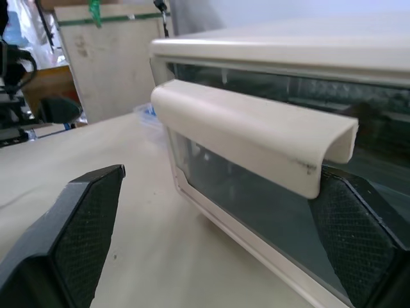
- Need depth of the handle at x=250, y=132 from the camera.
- Its depth is about 10.1cm.
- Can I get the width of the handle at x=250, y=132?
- Looks like 3.5cm.
